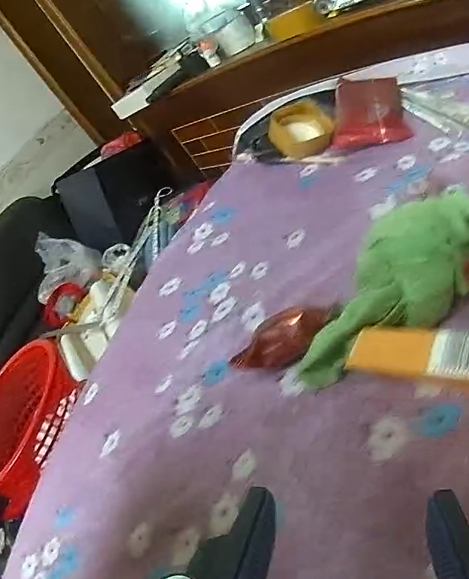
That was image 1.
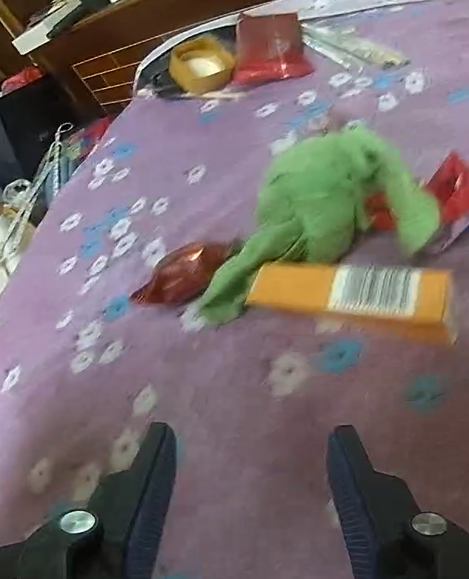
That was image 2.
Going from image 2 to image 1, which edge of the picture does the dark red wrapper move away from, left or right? left
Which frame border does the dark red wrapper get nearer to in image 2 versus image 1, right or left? left
